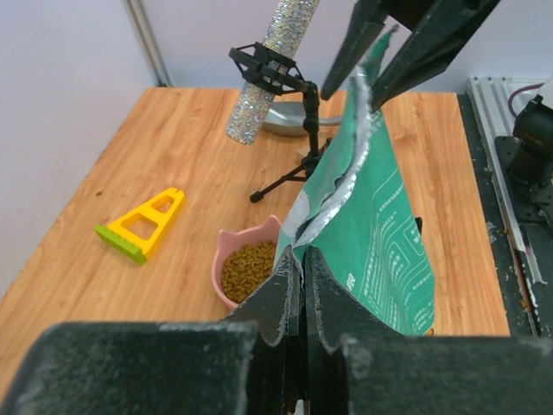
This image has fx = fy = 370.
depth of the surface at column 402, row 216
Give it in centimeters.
25.0 cm
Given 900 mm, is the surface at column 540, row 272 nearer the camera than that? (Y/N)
Y
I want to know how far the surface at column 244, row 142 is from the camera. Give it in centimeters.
45.2 cm
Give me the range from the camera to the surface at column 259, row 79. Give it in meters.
0.416 m
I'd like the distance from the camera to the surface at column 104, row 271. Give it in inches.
22.7 in
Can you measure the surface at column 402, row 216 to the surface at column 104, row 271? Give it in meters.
0.482 m
